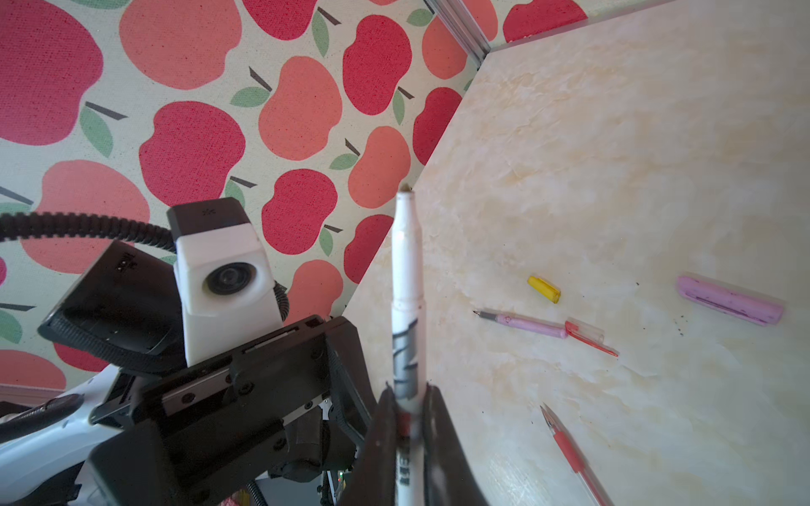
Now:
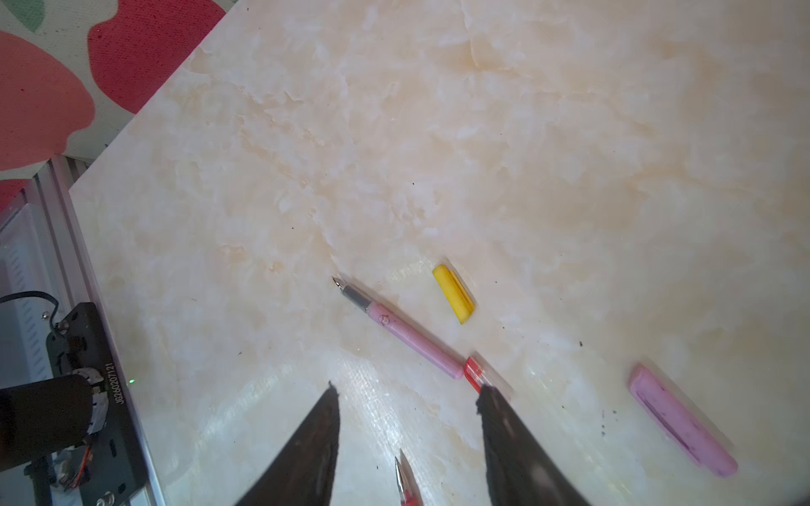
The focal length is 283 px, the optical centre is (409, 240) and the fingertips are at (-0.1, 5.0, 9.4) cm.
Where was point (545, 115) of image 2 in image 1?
[564, 179]
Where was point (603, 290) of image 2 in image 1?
[638, 247]
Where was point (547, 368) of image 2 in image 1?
[622, 308]
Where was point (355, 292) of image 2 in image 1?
[488, 313]
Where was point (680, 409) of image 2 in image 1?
[718, 289]
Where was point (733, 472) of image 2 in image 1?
[782, 312]
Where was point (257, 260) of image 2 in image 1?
[431, 322]
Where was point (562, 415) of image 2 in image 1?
[646, 334]
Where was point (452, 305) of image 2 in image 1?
[546, 295]
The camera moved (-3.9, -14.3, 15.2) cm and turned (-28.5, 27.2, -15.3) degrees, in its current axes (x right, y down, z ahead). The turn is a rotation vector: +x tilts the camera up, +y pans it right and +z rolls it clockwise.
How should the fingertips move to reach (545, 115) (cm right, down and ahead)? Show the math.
Same point in image 1: (564, 179)
Lens distortion: small
Without the rotation = (564, 179) rotated by (28.5, -27.2, 15.3) degrees = (461, 56)
Parallax in x = 461 − 545 = -84 px
Pixels from centre = 461 − 409 = 52 px
Depth = (focal length × move right − pixels from centre × move ahead) ÷ parallax = (283 × (-3.9) − 52 × 15.2) ÷ (-84) = (-1103.7 − 790.4) ÷ (-84) = -1894.1 ÷ (-84) = 22.5 cm
Right of the camera ≈ 10.8 cm
Down from the camera ≈ -9.3 cm
Offset = (right, down, depth) − fingertips = (10.8, -9.3, 22.5) − (-0.1, 5.0, 9.4) = (10.9, -14.3, 13.1) cm
Would the fingertips close on that exact spot? no
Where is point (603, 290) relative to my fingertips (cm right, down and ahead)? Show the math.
Same point in image 1: (638, 247)
Lens distortion: small
Without the rotation = (638, 247) rotated by (28.5, -27.2, 15.3) degrees = (485, 148)
Parallax in y = 148 − 290 = -142 px
Pixels from centre = 148 − 240 = -92 px
Depth = (focal length × move down − pixels from centre × move ahead) ÷ parallax = (283 × (-14.3) − (-92) × 15.2) ÷ (-142) = (-4046.9 − (-1398.4)) ÷ (-142) = -2648.5 ÷ (-142) = 18.7 cm
Right of the camera ≈ 12.8 cm
Down from the camera ≈ 3.1 cm
Offset = (right, down, depth) − fingertips = (12.8, 3.1, 18.7) − (-0.1, 5.0, 9.4) = (12.9, -1.9, 9.3) cm
Would the fingertips close on that exact spot? no
